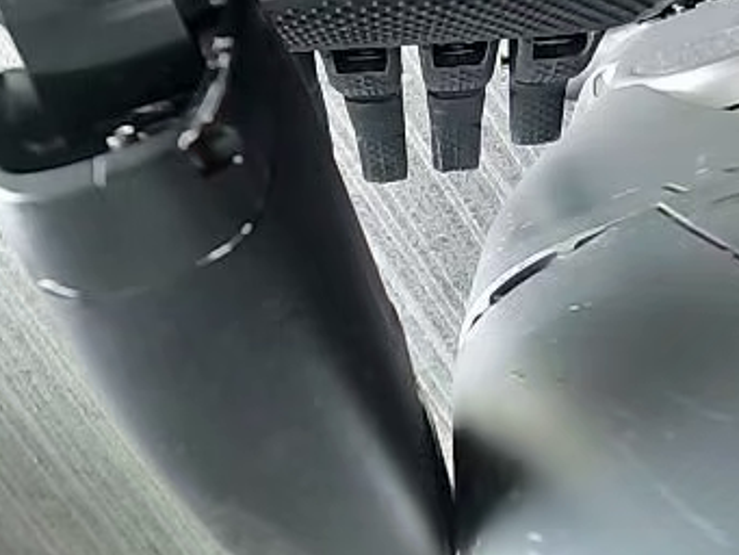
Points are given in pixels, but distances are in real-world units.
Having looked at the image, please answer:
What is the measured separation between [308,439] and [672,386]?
5.6cm

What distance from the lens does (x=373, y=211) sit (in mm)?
650

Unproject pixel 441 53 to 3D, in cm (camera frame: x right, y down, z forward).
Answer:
(1.5, -5.0, 14.2)

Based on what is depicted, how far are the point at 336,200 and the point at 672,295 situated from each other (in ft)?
0.235

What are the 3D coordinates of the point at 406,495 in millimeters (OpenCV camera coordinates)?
(4, 26, 79)

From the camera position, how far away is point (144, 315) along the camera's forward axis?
6.1 cm

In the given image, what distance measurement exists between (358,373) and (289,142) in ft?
0.085

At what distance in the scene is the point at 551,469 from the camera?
0.096 meters

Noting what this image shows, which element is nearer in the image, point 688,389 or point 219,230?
point 219,230

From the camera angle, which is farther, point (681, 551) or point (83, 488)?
point (83, 488)

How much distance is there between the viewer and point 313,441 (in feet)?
0.234

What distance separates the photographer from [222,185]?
5.8 centimetres

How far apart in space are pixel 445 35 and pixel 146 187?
0.169 ft

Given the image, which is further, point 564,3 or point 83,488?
point 83,488

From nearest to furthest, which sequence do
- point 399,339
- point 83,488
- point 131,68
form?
point 131,68, point 399,339, point 83,488

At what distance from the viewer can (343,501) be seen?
7.6cm

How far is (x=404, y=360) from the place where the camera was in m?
0.079

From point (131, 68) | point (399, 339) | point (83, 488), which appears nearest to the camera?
point (131, 68)

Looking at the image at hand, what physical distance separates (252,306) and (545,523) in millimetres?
54

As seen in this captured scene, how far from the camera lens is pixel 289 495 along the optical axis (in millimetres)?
75

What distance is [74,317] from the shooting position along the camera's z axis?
0.062 metres

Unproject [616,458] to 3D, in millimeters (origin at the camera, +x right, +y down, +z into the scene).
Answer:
(34, 25, 92)

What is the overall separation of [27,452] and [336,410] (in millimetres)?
1100
